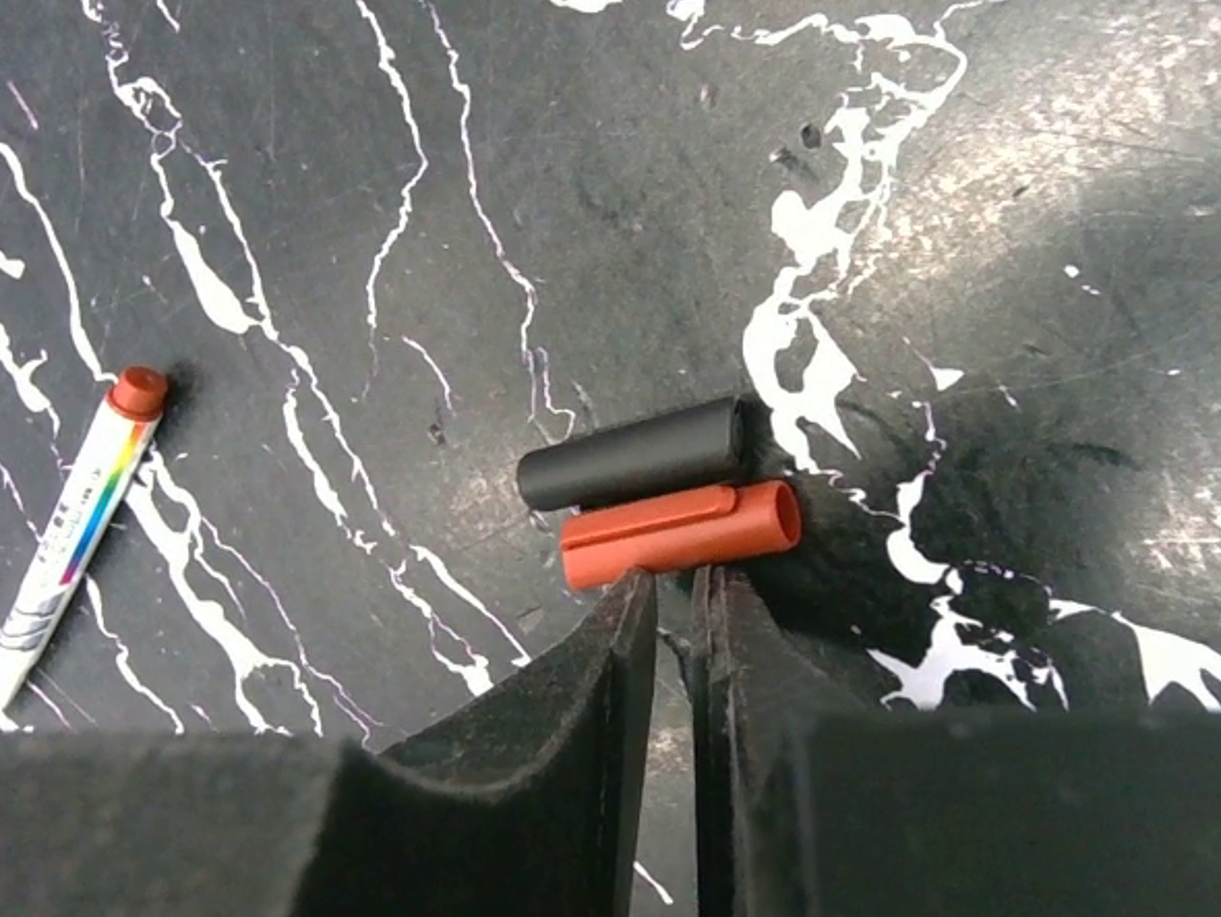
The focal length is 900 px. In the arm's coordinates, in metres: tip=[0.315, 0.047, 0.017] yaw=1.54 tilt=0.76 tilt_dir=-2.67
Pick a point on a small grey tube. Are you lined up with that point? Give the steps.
Small grey tube: at (675, 452)
Spot straight below the gripper: (686, 577)
Offset right in the image ≈ 0.002 m
Offset up in the image ≈ 0.024 m
Image right, in the arm's axes = (cos(yaw), sin(yaw)) = (cos(1.54), sin(1.54)) = (0.031, 1.000)
Image up, in the arm's axes = (-sin(yaw), cos(yaw)) = (-1.000, 0.031)
Move = offset right × image right + offset up × image up = 0.002 × (0.031, 1.000) + 0.024 × (-1.000, 0.031) = (-0.024, 0.003) m
New position = tip + move = (0.315, 0.047) + (-0.024, 0.003) = (0.291, 0.050) m
Distance to move = √((-0.024)² + 0.003²) = 0.024 m
Lined up (within 0.02 m)? 0.024 ≥ 0.02, so no
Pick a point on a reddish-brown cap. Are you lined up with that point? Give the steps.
Reddish-brown cap: at (139, 390)
Spot straight below the gripper: (686, 577)
Offset right in the image ≈ -0.120 m
Offset up in the image ≈ 0.027 m
Image right, in the arm's axes = (cos(yaw), sin(yaw)) = (cos(1.54), sin(1.54)) = (0.031, 1.000)
Image up, in the arm's axes = (-sin(yaw), cos(yaw)) = (-1.000, 0.031)
Move = offset right × image right + offset up × image up = -0.120 × (0.031, 1.000) + 0.027 × (-1.000, 0.031) = (-0.031, -0.119) m
New position = tip + move = (0.315, 0.047) + (-0.031, -0.119) = (0.284, -0.072) m
Distance to move = √((-0.031)² + (-0.119)²) = 0.123 m
Lined up (within 0.02 m)? 0.123 ≥ 0.02, so no
